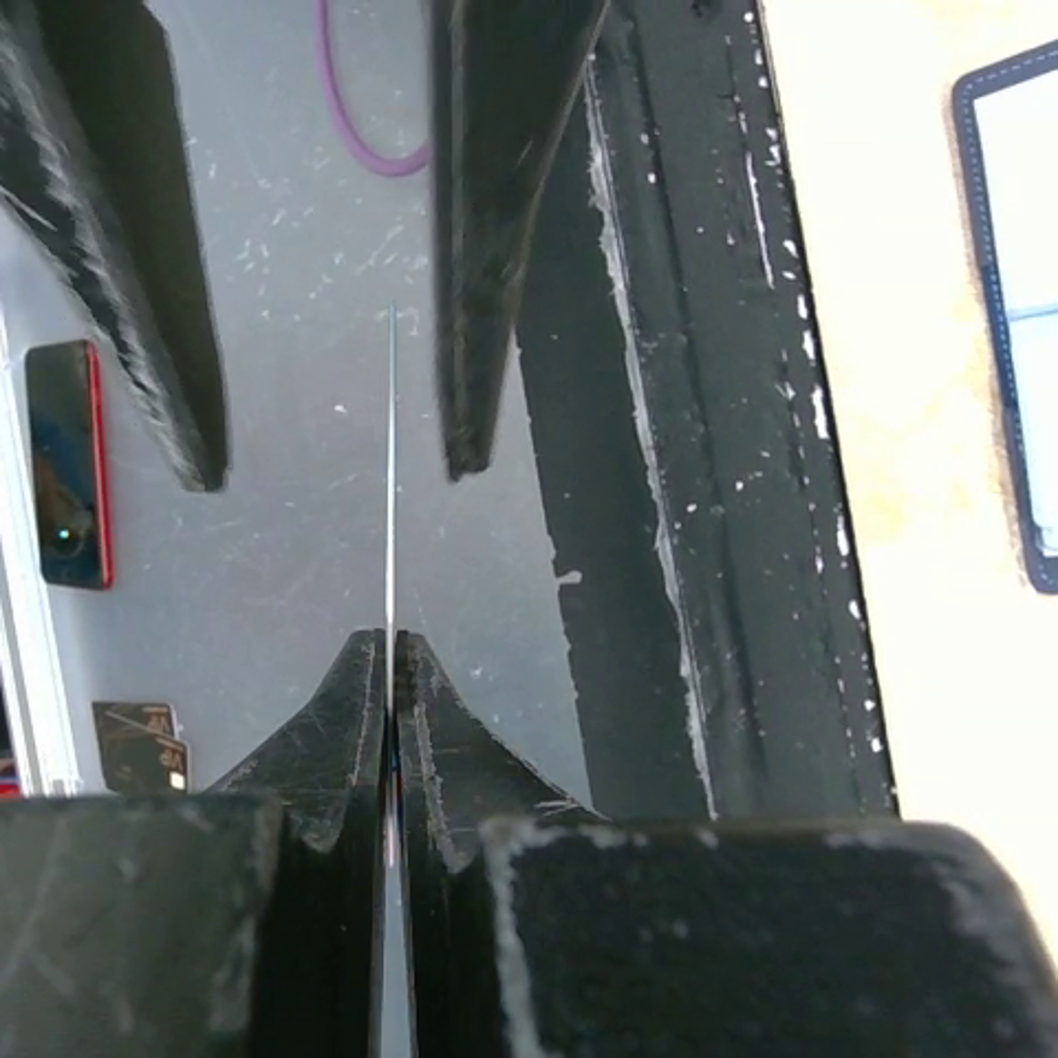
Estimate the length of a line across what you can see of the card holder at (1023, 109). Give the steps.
Physical size ≈ 13.8 cm
Opposite edges: (1020, 56), (1020, 521)
Apparent size = 521 - 56 = 465 px
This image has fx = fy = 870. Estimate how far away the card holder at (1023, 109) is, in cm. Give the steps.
Depth = focal length * physical size / apparent size = 870 * 13.8 / 465 = 25.8 cm
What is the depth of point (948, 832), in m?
0.033
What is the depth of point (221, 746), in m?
0.500
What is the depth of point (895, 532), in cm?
28.7
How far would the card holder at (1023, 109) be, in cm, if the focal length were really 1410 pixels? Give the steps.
Depth = focal length * physical size / apparent size = 1410 * 13.8 / 465 = 41.8 cm
